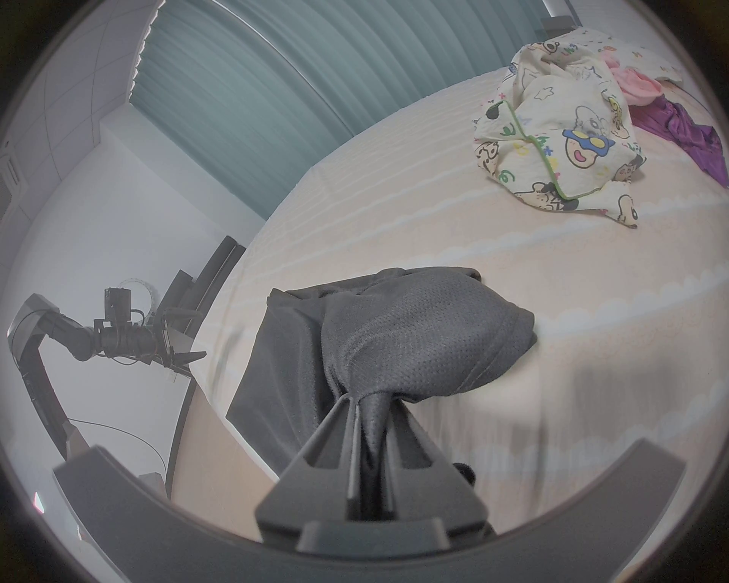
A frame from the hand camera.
range delta the surface at (201, 178) minus the surface at (296, 194):
79.3 cm.
closer one (the surface at (349, 137), the surface at (470, 218)):
The surface at (470, 218).
measured depth of the surface at (323, 237):
35.7 cm.
lens-to-surface at (450, 166) distance:
24.1 cm.
